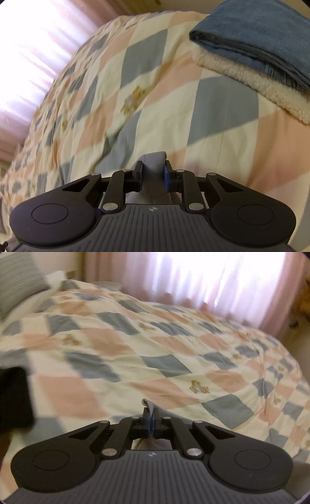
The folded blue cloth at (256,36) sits 141 millimetres from the camera.
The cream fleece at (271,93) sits 180 millimetres from the camera.
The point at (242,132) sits 204 millimetres from the camera.
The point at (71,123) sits 497 millimetres from the camera.
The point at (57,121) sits 560 millimetres from the camera.
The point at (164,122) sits 282 millimetres from the camera.
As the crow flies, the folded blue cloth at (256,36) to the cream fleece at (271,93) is 98 millimetres.
